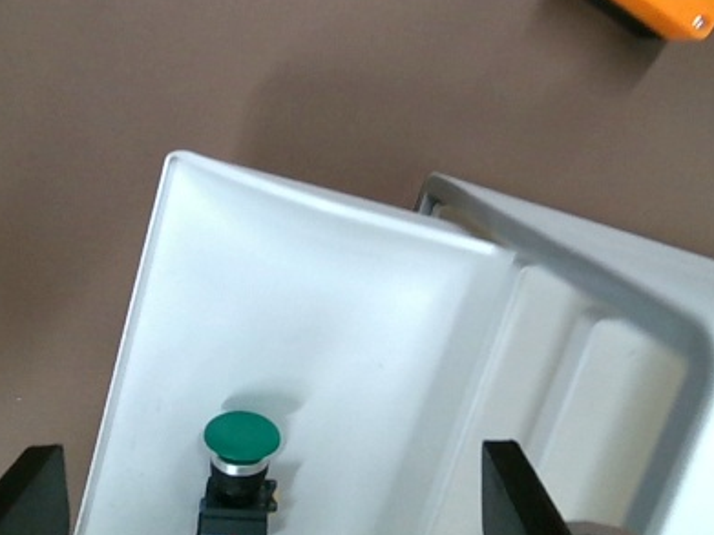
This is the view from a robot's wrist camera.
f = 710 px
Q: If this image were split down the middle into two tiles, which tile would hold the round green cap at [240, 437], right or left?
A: left
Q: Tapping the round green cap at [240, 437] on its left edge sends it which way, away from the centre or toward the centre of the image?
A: toward the centre
